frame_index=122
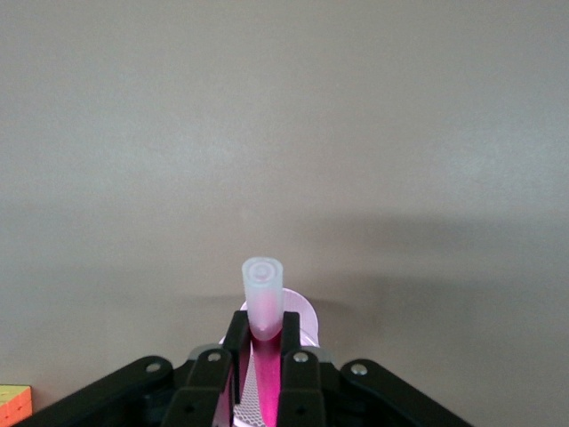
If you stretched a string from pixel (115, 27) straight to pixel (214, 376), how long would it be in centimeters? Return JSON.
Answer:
{"value_cm": 35.4}
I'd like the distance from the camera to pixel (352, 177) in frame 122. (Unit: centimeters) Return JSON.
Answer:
{"value_cm": 33.4}
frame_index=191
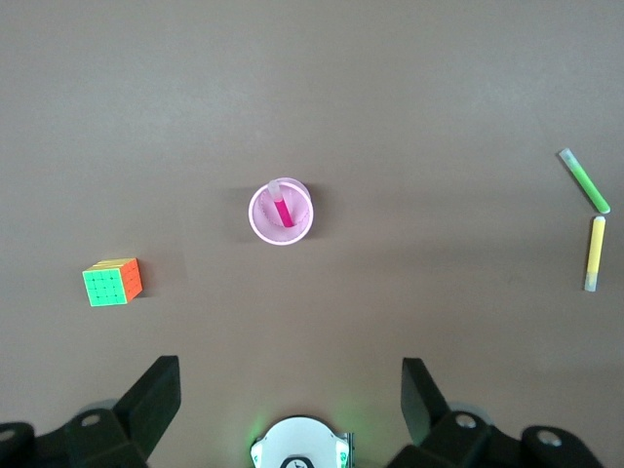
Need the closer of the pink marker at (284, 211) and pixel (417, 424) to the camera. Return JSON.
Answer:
{"value": "pixel (417, 424)"}
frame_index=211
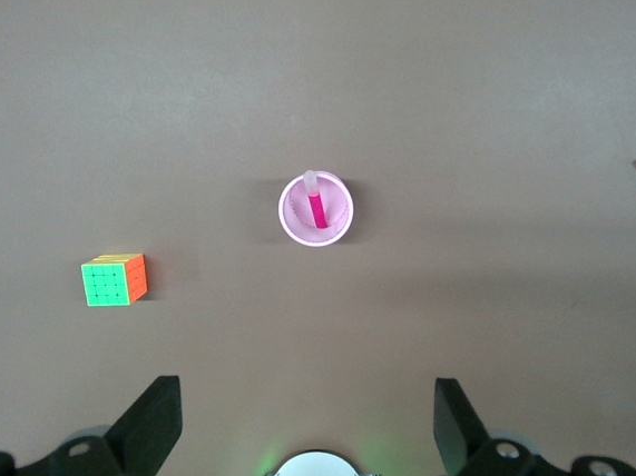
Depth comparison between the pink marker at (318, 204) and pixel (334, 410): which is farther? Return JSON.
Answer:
{"value": "pixel (334, 410)"}
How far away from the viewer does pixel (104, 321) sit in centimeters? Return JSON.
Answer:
{"value_cm": 67.2}
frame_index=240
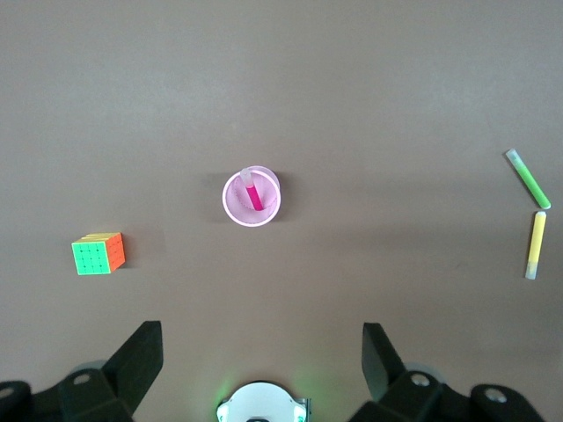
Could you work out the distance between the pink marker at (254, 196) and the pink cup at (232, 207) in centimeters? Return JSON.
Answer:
{"value_cm": 4.1}
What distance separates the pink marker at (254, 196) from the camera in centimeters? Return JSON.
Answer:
{"value_cm": 57.0}
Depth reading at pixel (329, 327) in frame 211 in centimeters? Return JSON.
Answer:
{"value_cm": 65.6}
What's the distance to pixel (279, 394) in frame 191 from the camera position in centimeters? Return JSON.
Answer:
{"value_cm": 70.8}
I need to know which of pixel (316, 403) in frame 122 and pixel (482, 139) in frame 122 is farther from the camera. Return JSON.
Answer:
{"value": "pixel (482, 139) in frame 122"}
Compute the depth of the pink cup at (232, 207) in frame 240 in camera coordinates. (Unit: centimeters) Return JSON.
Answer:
{"value_cm": 56.1}
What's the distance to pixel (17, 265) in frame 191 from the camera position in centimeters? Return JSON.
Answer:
{"value_cm": 64.2}
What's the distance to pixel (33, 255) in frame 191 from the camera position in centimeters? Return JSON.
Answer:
{"value_cm": 63.8}
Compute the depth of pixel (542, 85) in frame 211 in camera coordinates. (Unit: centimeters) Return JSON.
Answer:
{"value_cm": 57.2}
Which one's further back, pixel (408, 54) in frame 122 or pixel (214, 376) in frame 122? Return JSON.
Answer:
{"value": "pixel (408, 54) in frame 122"}
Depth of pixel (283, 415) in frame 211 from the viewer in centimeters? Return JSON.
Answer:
{"value_cm": 69.0}
